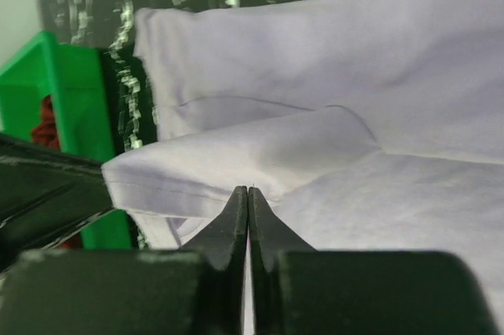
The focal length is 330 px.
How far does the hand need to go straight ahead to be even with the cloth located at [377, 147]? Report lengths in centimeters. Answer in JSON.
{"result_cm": 4.5}
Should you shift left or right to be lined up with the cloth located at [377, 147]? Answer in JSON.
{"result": "right"}
